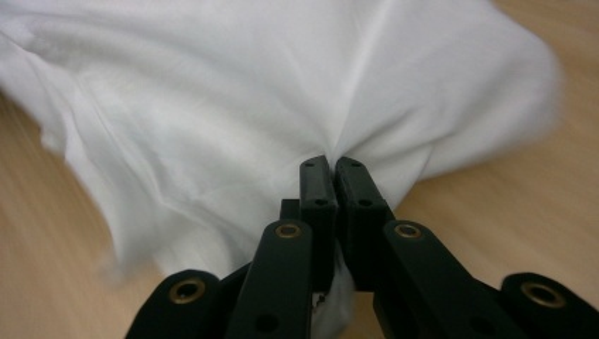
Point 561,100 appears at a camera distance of 20.2 cm.
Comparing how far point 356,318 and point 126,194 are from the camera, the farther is point 126,194.
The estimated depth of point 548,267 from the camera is 14.8 cm.
